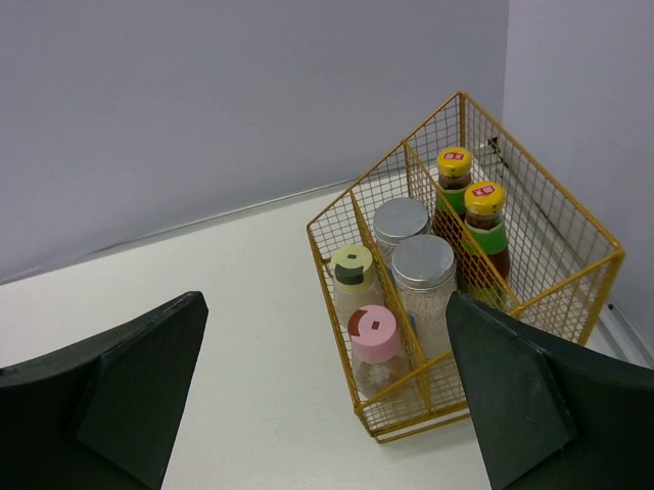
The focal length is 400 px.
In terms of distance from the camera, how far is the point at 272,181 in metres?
0.770

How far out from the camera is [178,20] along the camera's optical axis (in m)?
0.554

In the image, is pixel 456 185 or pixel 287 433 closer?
pixel 456 185

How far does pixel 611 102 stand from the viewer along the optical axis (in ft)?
1.430

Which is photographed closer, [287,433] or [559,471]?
[559,471]

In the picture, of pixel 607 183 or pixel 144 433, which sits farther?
pixel 607 183

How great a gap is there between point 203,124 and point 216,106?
0.039 meters

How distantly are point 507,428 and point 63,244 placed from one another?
36.60 inches

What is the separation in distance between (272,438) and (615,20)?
1.913 feet

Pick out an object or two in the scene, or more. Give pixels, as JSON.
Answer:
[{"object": "basket", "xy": [552, 219]}]

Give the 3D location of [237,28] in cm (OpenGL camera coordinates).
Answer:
(-12.2, 30.7, -56.9)

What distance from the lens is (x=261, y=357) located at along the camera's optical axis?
1.817 feet

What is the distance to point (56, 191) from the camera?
2.395 feet

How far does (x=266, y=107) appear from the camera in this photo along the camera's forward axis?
661 millimetres

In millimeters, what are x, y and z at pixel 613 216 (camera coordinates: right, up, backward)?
(352, 32, -482)

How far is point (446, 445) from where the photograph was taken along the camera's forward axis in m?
0.425

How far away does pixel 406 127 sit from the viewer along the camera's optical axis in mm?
717

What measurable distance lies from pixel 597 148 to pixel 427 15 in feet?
0.991
